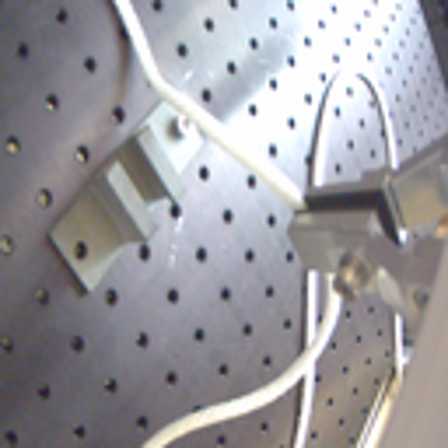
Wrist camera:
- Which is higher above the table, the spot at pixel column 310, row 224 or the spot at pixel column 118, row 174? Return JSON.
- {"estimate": "spot at pixel column 310, row 224"}
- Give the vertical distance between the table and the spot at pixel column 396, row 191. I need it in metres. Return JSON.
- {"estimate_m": 0.115}
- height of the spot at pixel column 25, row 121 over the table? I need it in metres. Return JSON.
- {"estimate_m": 0.000}
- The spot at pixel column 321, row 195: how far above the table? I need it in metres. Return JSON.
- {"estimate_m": 0.086}
